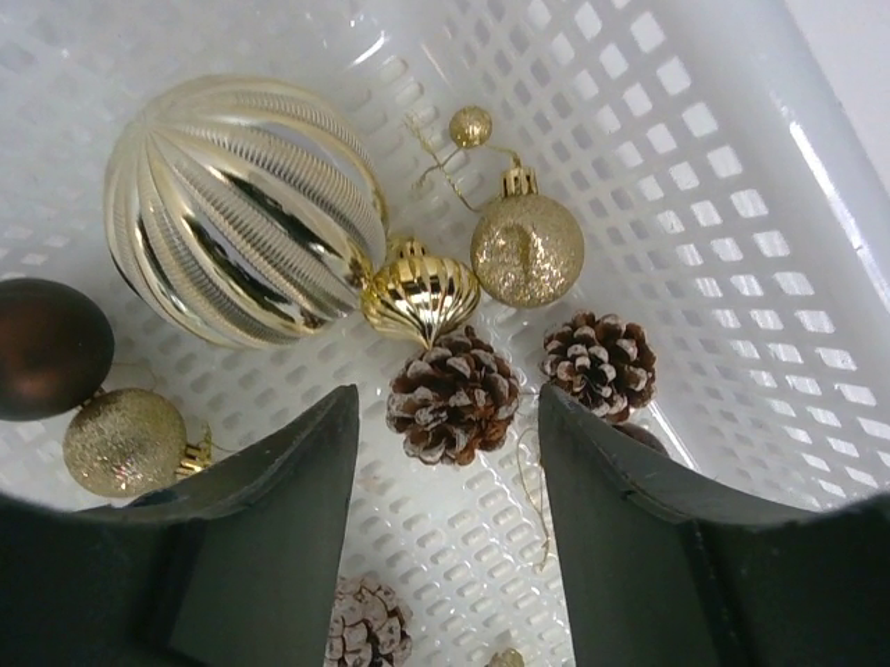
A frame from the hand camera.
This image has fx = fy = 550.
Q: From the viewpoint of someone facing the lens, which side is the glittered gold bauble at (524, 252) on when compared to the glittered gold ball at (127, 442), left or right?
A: left
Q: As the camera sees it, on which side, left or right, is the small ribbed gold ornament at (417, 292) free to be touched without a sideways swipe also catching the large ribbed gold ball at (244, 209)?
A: right
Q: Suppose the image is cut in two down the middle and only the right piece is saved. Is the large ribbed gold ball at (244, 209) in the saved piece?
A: no
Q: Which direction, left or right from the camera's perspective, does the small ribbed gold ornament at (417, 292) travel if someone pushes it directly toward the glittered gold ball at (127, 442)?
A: left
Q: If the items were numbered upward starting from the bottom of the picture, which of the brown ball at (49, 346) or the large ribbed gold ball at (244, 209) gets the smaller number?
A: the brown ball
